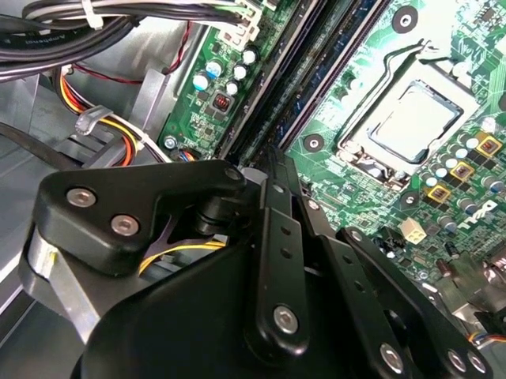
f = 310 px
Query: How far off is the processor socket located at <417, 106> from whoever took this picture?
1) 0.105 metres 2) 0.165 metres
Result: 2
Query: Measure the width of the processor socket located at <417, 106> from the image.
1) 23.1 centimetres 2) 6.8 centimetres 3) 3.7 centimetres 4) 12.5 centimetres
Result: 2
